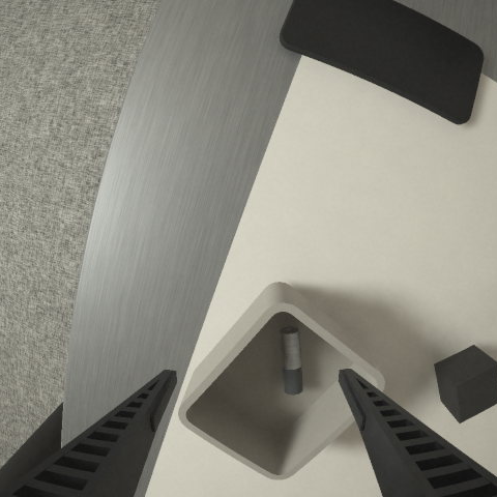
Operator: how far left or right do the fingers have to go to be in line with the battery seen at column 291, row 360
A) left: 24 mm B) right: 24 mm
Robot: B)
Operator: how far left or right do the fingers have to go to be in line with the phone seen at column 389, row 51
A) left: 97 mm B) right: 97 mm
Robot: B)
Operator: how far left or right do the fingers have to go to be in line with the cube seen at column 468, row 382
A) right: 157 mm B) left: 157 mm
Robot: A)
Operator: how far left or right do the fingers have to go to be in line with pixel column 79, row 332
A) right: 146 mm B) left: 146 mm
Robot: B)
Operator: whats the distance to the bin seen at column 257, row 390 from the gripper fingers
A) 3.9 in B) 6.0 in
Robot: B)
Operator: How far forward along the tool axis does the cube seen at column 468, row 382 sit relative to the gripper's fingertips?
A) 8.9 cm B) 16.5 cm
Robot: A)
